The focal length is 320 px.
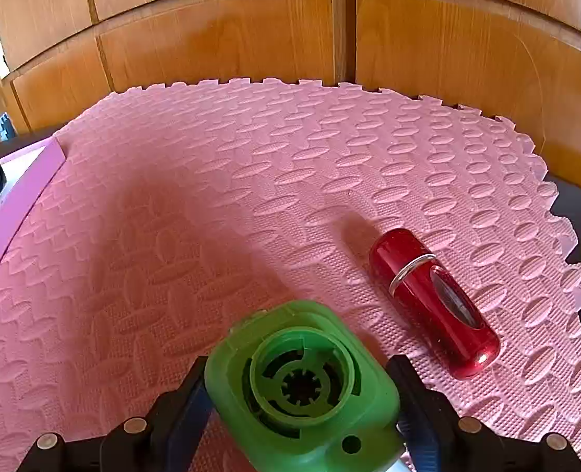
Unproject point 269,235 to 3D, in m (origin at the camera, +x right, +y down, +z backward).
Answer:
(-0.012, 0.000, -0.173)

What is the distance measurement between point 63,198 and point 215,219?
0.156m

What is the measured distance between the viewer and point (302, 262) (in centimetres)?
15.8

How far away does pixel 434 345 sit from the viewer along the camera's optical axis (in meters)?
0.111

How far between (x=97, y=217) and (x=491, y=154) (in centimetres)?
31.1

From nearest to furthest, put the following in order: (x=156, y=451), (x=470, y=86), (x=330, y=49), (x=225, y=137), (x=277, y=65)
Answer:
(x=156, y=451), (x=225, y=137), (x=470, y=86), (x=330, y=49), (x=277, y=65)

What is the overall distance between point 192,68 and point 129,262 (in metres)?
0.331

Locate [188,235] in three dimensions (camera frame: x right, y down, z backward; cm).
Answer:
(-5.8, -0.1, -17.8)

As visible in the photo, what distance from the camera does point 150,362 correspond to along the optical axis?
124 millimetres

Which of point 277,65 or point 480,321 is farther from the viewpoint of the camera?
point 277,65

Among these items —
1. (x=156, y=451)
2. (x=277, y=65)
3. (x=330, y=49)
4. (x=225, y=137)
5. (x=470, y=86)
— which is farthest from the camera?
(x=277, y=65)

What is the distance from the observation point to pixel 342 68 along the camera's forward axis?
332mm

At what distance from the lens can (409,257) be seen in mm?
125

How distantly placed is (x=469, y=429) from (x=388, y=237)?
89 mm

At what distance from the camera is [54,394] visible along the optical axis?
0.109 meters

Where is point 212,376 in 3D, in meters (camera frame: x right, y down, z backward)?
(-0.024, 0.042, -0.089)

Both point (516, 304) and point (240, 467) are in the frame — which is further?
point (516, 304)

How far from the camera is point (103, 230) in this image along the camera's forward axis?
188 millimetres

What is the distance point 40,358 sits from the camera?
123 millimetres

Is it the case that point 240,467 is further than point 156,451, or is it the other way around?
point 240,467

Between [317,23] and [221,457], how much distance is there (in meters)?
0.382

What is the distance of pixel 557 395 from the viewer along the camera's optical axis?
0.308ft

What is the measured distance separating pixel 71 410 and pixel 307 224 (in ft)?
0.511
